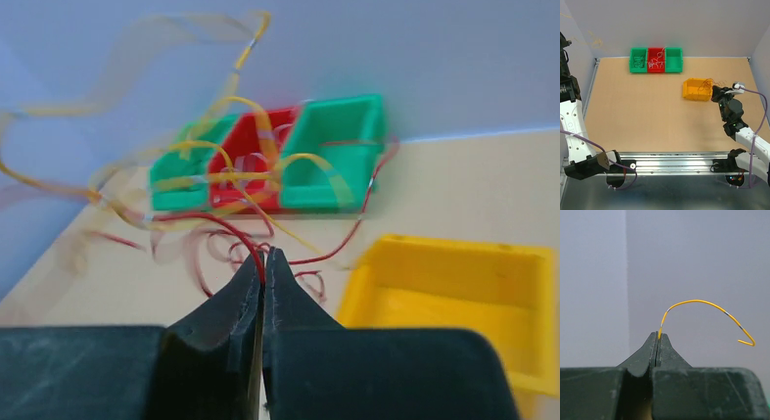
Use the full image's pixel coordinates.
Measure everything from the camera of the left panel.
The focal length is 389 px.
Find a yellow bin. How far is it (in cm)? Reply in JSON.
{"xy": [455, 295], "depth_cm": 37.2}
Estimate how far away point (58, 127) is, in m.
0.804
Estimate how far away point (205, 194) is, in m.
0.590
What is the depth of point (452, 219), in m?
0.453
